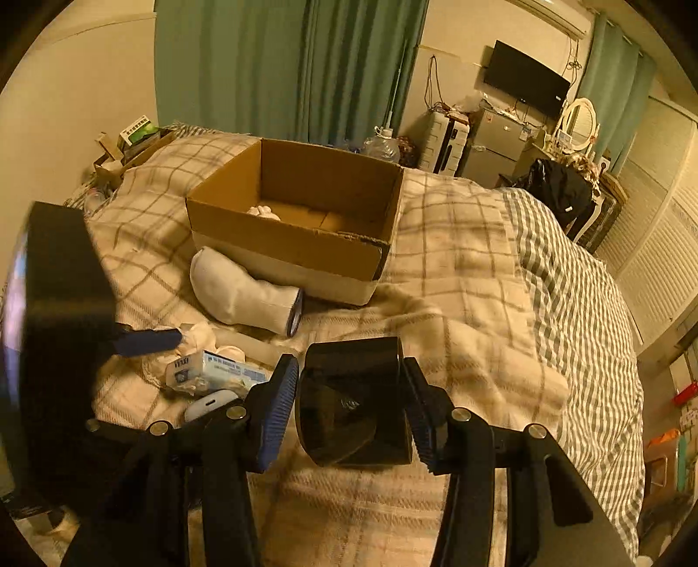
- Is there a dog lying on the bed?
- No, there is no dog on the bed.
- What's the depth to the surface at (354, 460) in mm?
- 107 mm
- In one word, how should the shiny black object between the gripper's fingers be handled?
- Gently
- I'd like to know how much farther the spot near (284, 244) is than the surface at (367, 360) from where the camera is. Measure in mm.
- 134 mm
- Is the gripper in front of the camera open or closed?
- The gripper is open, with its fingers apart around a dark object.
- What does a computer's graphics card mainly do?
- Renders images for the display
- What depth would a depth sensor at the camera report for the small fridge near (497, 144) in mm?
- 1515 mm
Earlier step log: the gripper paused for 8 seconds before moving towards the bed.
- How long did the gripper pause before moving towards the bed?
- It paused for 8 seconds.
